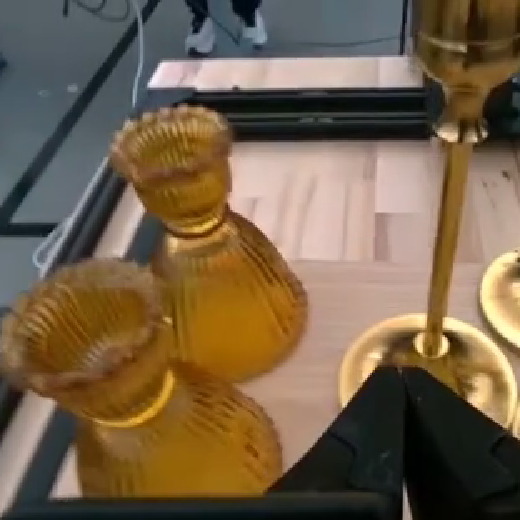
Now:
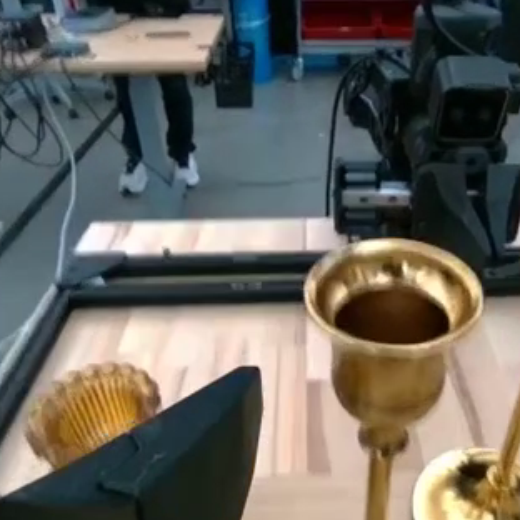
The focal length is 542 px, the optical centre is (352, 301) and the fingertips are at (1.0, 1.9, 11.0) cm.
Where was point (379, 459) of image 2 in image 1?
[455, 142]
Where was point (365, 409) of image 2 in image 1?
[448, 56]
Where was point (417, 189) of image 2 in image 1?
out of view
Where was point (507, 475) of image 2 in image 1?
out of view
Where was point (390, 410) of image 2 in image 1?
[478, 59]
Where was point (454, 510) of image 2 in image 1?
out of view
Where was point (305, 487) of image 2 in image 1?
[371, 270]
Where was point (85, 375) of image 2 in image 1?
[160, 116]
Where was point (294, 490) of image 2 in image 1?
[359, 272]
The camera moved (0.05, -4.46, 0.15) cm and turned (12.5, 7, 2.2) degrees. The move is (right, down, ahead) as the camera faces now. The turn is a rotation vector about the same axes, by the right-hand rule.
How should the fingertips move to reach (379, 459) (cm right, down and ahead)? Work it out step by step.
Match in image 1: (455, 142)
Lens distortion: small
Without the rotation = (455, 142) rotated by (-12.5, -7, -2.2) degrees = (381, 264)
Shift in y = 264 - 459 = -195 px
Pixels from centre = 264 - 301 = -37 px
Depth = (focal length * move down - pixels from centre * move ahead) / shift = (542 * (-4.46) - (-37) * 0.15) / (-195) = (-2417.32 - (-5.55)) / (-195) = -2411.77 / (-195) = 12.4 cm
Right of the camera = (x - centre x) * depth / focal length = (379 - 352) * 12.4 / 542 = 0.6 cm
Down from the camera = (y - centre y) * depth / focal length = (459 - 301) * 12.4 / 542 = 3.6 cm
From the fingertips = (right, down, depth) - fingertips = (0.6, 3.6, 12.4) - (1.0, 1.9, 11.0) = (-0.4, 1.7, 1.4) cm
Would closing now pinch that exact spot? no
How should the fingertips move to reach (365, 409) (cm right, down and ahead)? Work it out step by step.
Match in image 1: (448, 56)
Lens distortion: small
Without the rotation = (448, 56) rotated by (-12.5, -7, -2.2) degrees = (370, 188)
Shift in y = 188 - 409 = -221 px
Pixels from centre = 188 - 301 = -113 px
Depth = (focal length * move down - pixels from centre * move ahead) / shift = (542 * (-4.46) - (-113) * 0.15) / (-221) = (-2417.32 - (-16.95)) / (-221) = -2400.37 / (-221) = 10.9 cm
Right of the camera = (x - centre x) * depth / focal length = (365 - 352) * 10.9 / 542 = 0.3 cm
Down from the camera = (y - centre y) * depth / focal length = (409 - 301) * 10.9 / 542 = 2.2 cm
From the fingertips = (right, down, depth) - fingertips = (0.3, 2.2, 10.9) - (1.0, 1.9, 11.0) = (-0.7, 0.3, -0.1) cm
Would closing now pinch that exact spot? yes
